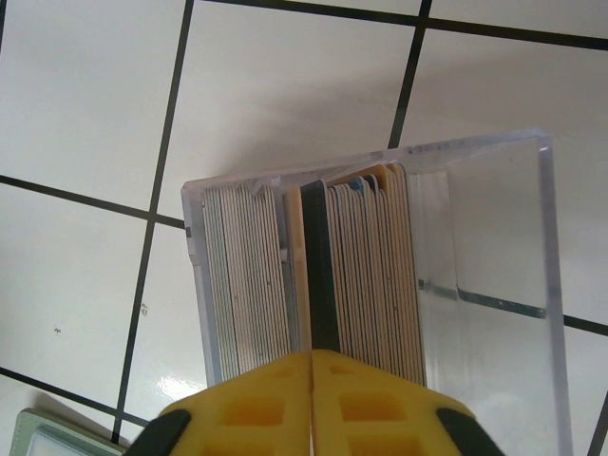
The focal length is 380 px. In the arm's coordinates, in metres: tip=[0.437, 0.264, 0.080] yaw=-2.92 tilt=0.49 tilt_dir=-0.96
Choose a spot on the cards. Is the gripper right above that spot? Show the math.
Cards: pixel (366, 275)
Where the gripper would land: (342, 311)
Gap right in the image ≈ 0.014 m
Gap up in the image ≈ 0.024 m
Image right, in the arm's axes = (cos(yaw), sin(yaw)) = (cos(-2.92), sin(-2.92)) = (-0.976, -0.220)
Image up, in the arm's axes = (-sin(yaw), cos(yaw)) = (0.220, -0.976)
Move = gap right * image right + gap up * image up = 0.014 * (-0.976, -0.220) + 0.024 * (0.220, -0.976) = (-0.008, -0.027) m
Target = tip + move = (0.437, 0.264) + (-0.008, -0.027) = (0.429, 0.237) m
Length of the move = sqrt((-0.008)^2 + (-0.027)^2) = 0.028 m
Lined up (within 0.02 m)? 0.028 >= 0.02, so no
